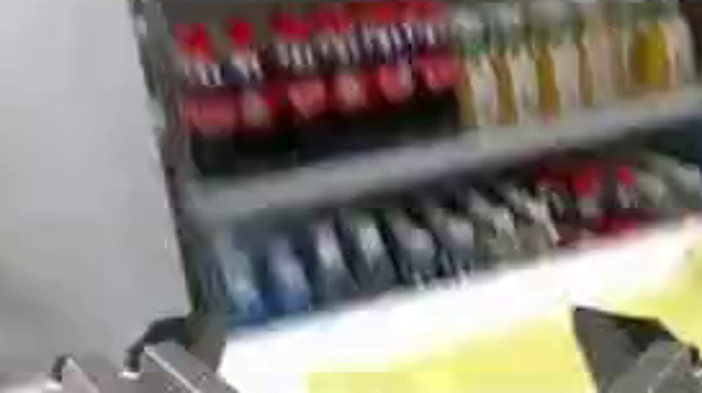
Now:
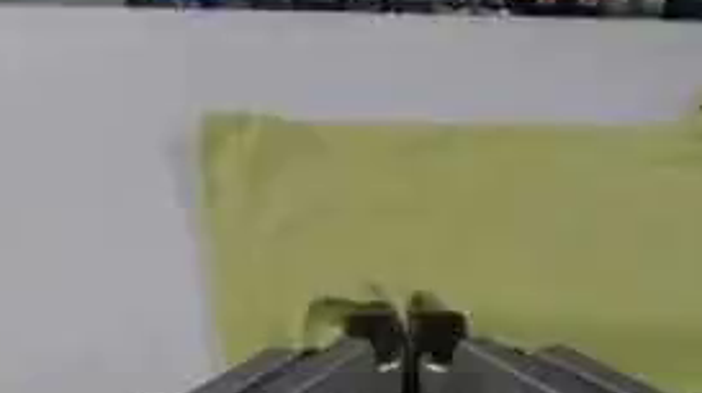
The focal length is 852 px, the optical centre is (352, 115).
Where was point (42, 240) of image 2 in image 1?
out of view
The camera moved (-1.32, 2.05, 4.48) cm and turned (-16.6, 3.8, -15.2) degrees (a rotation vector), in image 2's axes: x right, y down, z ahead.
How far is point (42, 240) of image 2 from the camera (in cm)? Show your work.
Match in image 1: out of view, so can't triangulate
Depth ≈ 31.9 cm
